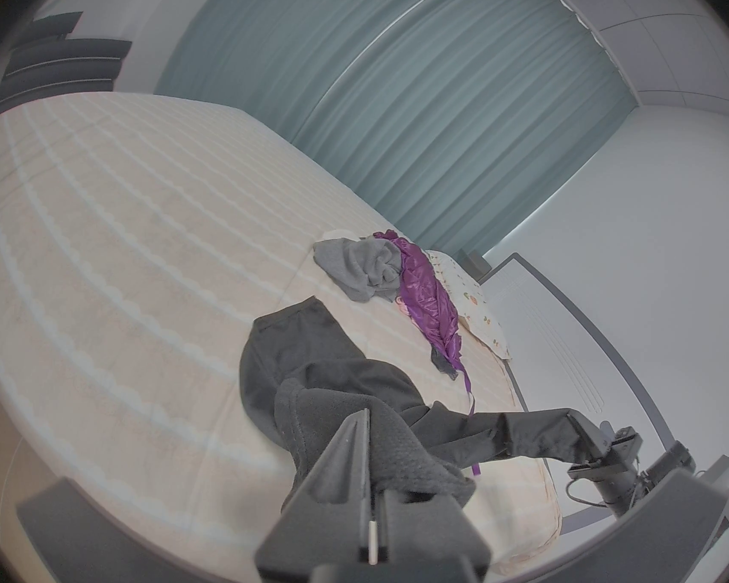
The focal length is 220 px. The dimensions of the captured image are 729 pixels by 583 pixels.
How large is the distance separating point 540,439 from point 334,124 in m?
1.796

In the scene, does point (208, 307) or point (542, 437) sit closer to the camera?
point (542, 437)

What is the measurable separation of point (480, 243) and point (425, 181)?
66.2cm

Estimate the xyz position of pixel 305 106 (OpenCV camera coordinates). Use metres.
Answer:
(-0.417, -1.293, 1.265)

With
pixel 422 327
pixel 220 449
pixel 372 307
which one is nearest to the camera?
pixel 220 449

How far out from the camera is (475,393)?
0.548 metres

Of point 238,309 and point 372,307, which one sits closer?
point 238,309

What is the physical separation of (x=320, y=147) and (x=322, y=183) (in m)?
0.718

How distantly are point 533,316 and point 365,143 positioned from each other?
1.489 metres

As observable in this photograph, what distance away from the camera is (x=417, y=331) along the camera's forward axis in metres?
0.570

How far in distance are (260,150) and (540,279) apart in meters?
1.494

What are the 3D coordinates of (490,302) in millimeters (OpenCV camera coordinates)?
(779, 62, 1253)

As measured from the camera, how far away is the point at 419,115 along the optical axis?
1.230 m

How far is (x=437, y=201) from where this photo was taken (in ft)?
4.989

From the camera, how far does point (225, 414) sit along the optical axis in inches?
6.99

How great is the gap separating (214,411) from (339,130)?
5.564ft

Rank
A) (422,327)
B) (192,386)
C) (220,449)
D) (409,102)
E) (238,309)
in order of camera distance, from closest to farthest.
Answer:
(220,449) → (192,386) → (238,309) → (422,327) → (409,102)

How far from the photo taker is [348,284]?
442 millimetres

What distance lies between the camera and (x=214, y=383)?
190mm

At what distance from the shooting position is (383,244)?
48.7 centimetres

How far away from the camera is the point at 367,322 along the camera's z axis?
0.446 metres

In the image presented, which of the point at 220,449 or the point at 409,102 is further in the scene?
the point at 409,102

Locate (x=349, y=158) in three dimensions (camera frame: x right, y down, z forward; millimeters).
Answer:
(-109, -941, 1436)
